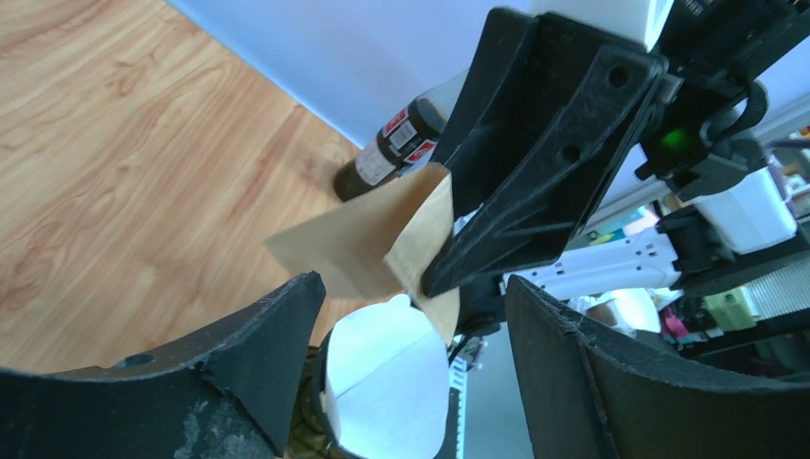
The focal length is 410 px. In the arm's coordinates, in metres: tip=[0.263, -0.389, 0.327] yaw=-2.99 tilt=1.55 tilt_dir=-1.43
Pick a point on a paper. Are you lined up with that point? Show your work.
Paper: at (386, 356)
Spot straight below the gripper: (400, 287)
Error right in the image: about 0.075 m, after correcting for the viewing angle (in raw pixels, the point is left of the landing spot)
Error up in the image: about 0.028 m, after correcting for the viewing angle (in raw pixels, the point is below the landing spot)
Image right, in the arm's axes = (cos(yaw), sin(yaw)) = (cos(-2.99), sin(-2.99)) = (-0.989, -0.151)
Image up, in the arm's axes = (-sin(yaw), cos(yaw)) = (0.151, -0.989)
Move = error right * image right + error up * image up = 0.075 * (-0.989, -0.151) + 0.028 * (0.151, -0.989) = (-0.070, -0.039) m
Target = tip + move = (0.263, -0.389) + (-0.070, -0.039) = (0.193, -0.428) m
Length of the move = sqrt((-0.070)^2 + (-0.039)^2) = 0.080 m
Lined up (within 0.02 m)? 0.080 >= 0.02, so no
